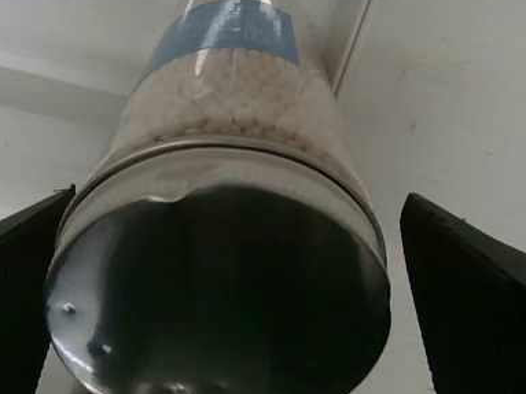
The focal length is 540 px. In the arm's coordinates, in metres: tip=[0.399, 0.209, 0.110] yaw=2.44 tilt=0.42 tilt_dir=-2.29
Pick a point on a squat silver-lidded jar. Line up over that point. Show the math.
Squat silver-lidded jar: at (217, 293)
Going straight down, the gripper lands at: (239, 203)
Offset right in the image ≈ -0.001 m
Offset up in the image ≈ 0.024 m (measured in the arm's xy plane; from this camera angle, the point appears below the landing spot)
Image right, in the arm's axes = (cos(yaw), sin(yaw)) = (cos(2.44), sin(2.44)) = (-0.764, 0.645)
Image up, in the arm's axes = (-sin(yaw), cos(yaw)) = (-0.645, -0.764)
Move = offset right * image right + offset up * image up = -0.001 * (-0.764, 0.645) + 0.024 * (-0.645, -0.764) = (-0.015, -0.019) m
Target = tip + move = (0.399, 0.209) + (-0.015, -0.019) = (0.384, 0.190) m
Length of the move = sqrt((-0.015)^2 + (-0.019)^2) = 0.024 m
Lined up before moving (within 0.02 m)? 0.024 >= 0.02, so no
